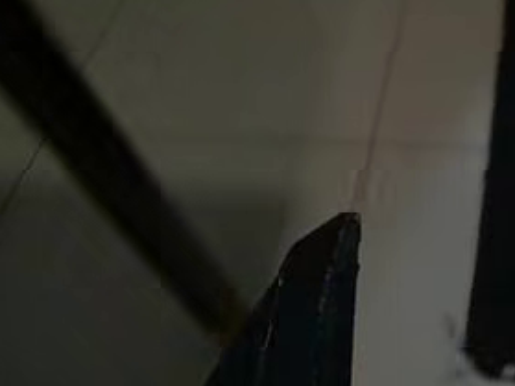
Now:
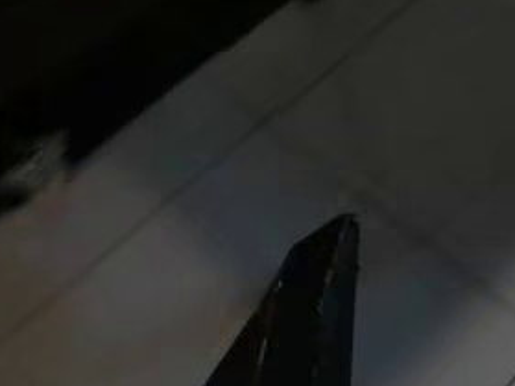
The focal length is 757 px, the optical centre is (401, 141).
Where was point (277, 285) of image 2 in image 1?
on the gripper
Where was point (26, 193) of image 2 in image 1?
out of view
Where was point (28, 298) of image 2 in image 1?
out of view
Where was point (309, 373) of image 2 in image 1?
on the gripper
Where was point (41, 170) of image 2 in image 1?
out of view
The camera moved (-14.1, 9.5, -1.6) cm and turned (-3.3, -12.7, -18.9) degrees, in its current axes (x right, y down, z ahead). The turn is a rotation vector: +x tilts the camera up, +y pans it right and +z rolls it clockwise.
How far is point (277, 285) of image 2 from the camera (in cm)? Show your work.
Match in image 1: it moves with the camera, so can't triangulate
Depth ≈ 9.4 cm
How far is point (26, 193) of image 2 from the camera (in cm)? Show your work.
Match in image 1: out of view, so can't triangulate
Depth ≈ 104.8 cm
